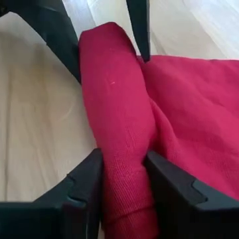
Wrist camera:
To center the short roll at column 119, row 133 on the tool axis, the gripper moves 0.4 cm left and 1.5 cm up.
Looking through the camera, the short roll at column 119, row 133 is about 9.9 cm away.
